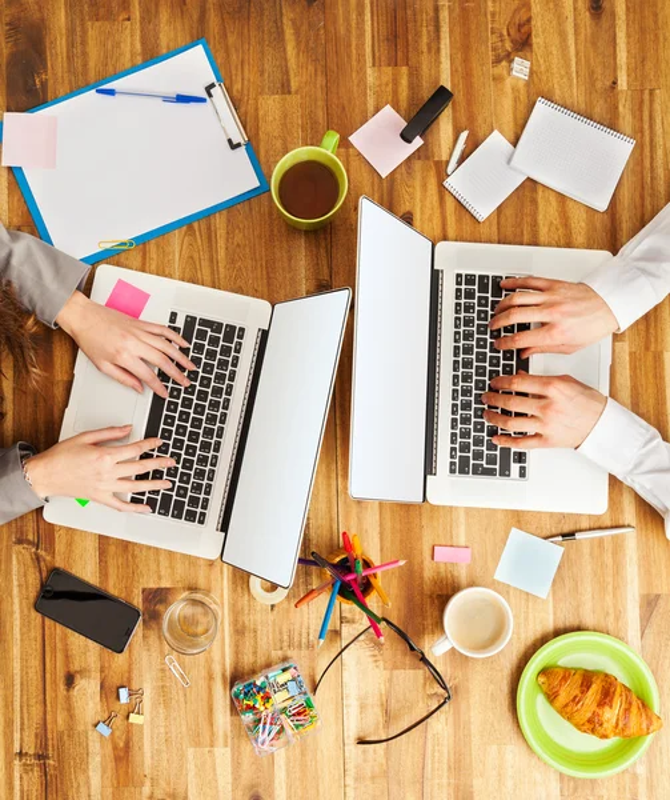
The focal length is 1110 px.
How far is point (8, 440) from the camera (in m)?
1.547
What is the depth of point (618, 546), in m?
1.529
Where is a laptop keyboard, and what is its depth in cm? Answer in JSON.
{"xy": [192, 420], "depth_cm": 151.9}
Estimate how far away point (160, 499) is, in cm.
150.8
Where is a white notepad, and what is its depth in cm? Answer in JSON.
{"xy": [572, 154], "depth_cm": 154.6}
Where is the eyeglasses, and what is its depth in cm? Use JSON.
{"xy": [421, 659], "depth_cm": 149.9}
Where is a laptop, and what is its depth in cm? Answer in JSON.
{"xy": [220, 424], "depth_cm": 151.5}
